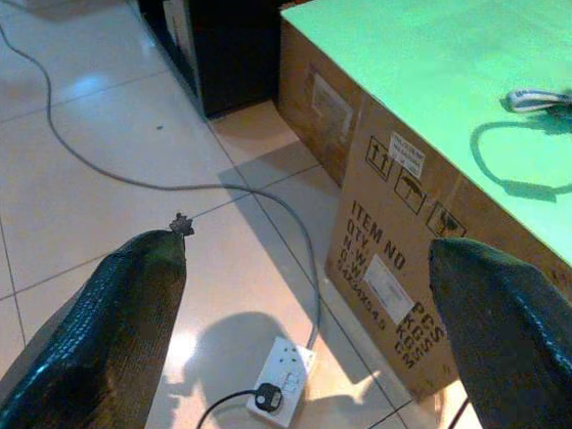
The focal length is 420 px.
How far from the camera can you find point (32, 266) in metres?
0.812

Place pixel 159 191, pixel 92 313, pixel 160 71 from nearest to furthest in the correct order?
pixel 92 313 < pixel 159 191 < pixel 160 71

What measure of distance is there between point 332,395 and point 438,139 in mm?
549

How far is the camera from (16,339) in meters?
0.733

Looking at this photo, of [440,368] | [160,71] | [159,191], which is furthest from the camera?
[160,71]

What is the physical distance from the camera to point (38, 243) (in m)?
0.840

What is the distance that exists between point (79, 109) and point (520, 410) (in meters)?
1.177

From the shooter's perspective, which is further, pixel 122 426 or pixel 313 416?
pixel 313 416

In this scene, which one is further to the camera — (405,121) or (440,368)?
(440,368)

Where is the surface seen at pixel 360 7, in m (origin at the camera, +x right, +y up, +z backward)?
(0.081, 0.224, -0.448)

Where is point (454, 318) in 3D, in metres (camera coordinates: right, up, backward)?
(0.037, -0.023, -0.092)

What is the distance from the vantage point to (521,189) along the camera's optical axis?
0.303 metres

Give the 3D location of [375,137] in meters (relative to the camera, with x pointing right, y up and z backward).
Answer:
(0.110, 0.095, -0.518)

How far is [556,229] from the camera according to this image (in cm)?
28.3

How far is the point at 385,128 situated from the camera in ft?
1.606

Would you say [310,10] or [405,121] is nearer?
[405,121]

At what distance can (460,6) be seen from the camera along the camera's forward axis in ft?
1.505

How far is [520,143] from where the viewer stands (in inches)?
12.99

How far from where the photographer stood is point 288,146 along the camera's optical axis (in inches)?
40.71

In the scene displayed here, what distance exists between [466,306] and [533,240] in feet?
0.776

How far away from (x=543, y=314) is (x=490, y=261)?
0.015 meters

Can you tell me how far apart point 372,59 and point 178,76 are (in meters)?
0.881

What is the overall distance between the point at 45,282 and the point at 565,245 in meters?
0.842
